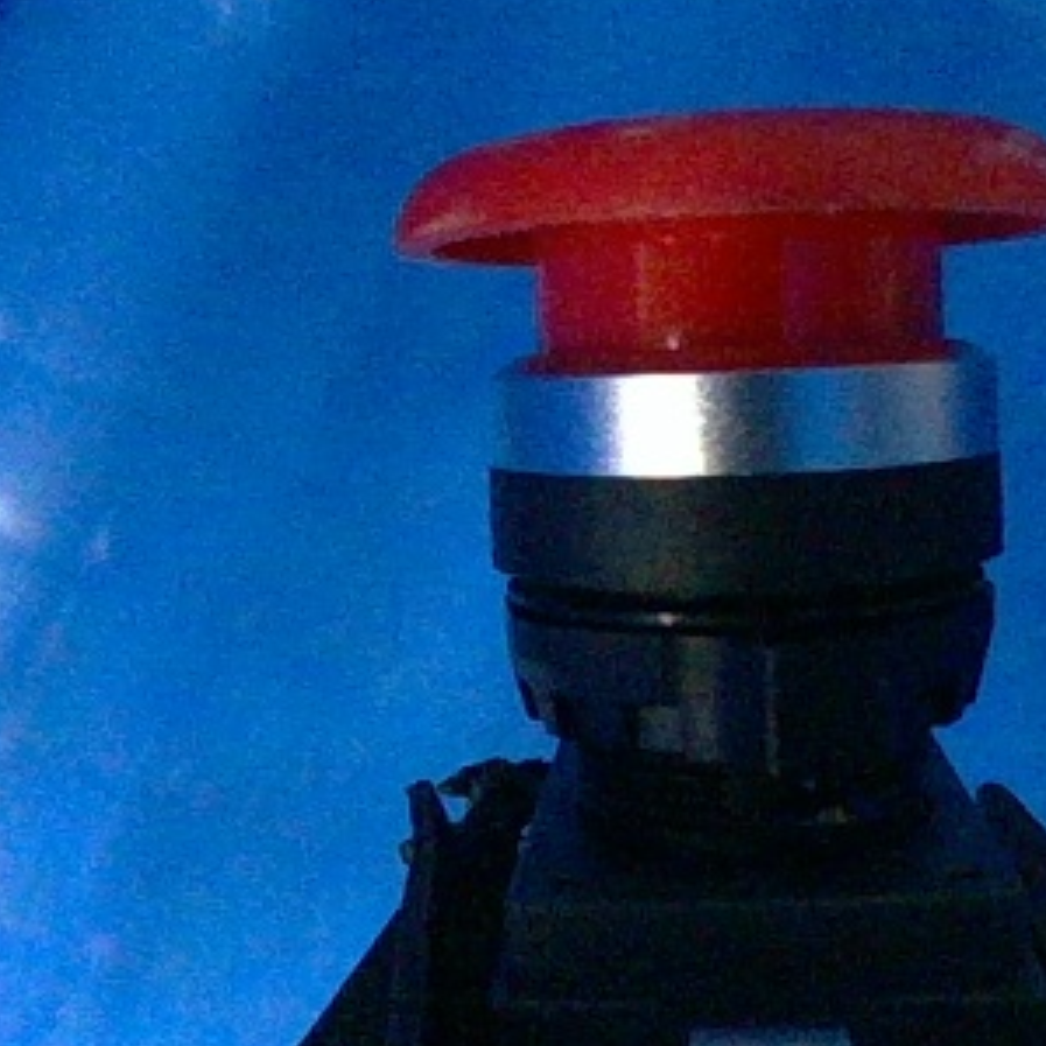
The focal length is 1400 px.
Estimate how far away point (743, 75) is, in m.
0.23
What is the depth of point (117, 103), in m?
0.21
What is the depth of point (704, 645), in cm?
7.7
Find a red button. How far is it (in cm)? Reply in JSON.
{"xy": [729, 236], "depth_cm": 7.7}
